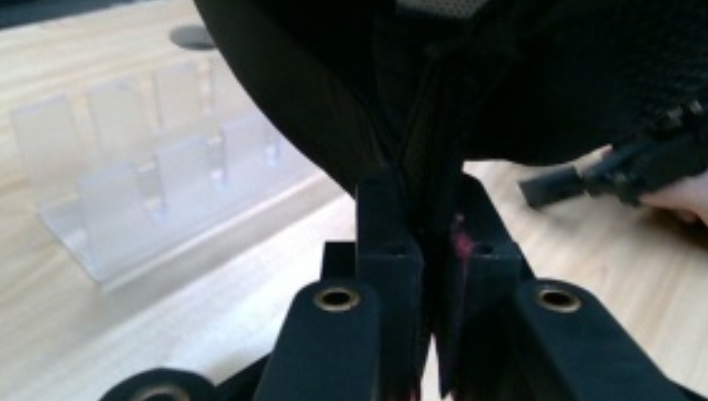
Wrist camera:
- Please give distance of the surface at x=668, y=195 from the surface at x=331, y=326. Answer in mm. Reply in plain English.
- 467 millimetres or so.
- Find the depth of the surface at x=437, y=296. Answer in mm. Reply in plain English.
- Approximately 98 millimetres.
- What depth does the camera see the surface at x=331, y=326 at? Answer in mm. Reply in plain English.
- Somewhere near 70 millimetres.
